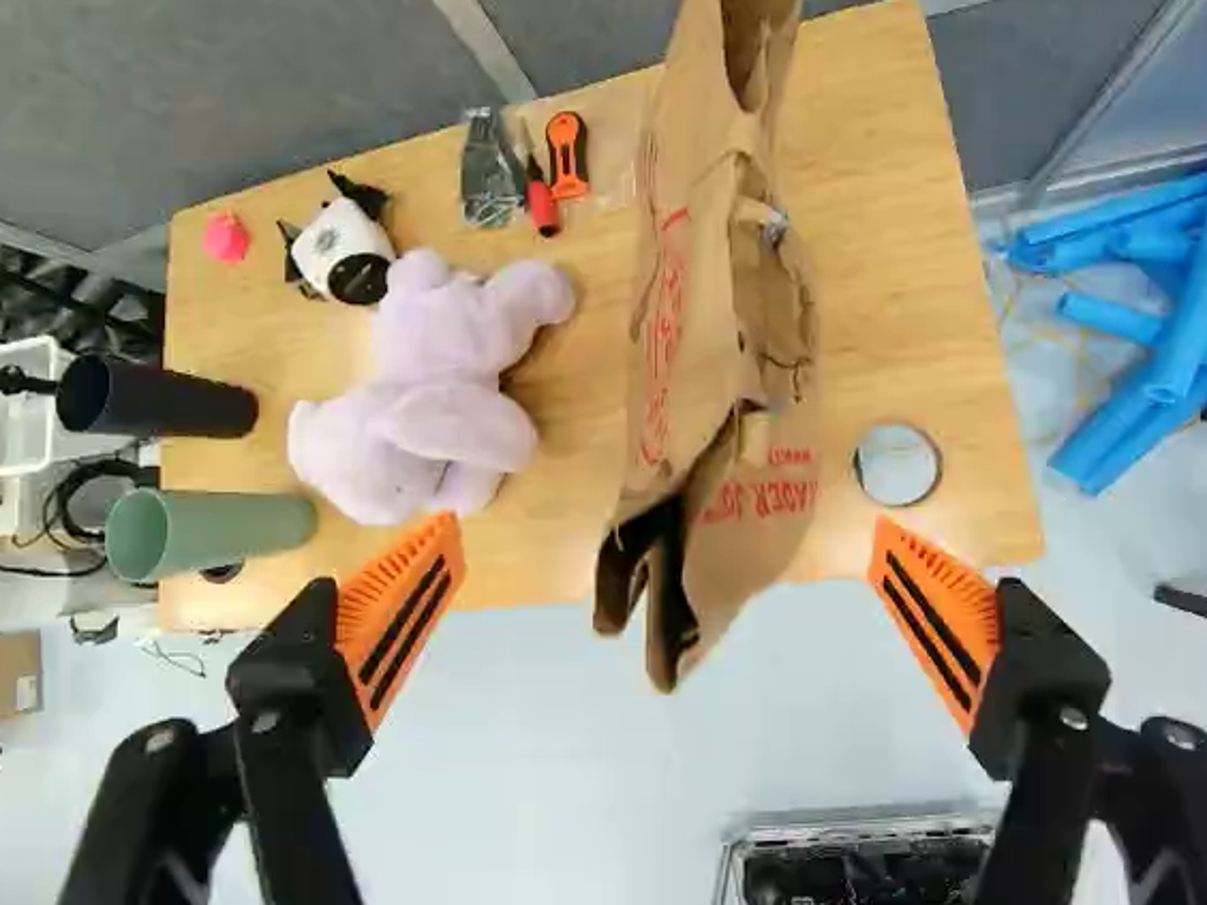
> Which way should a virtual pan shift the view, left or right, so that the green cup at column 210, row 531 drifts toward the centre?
left
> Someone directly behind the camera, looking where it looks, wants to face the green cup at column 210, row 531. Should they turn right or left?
left
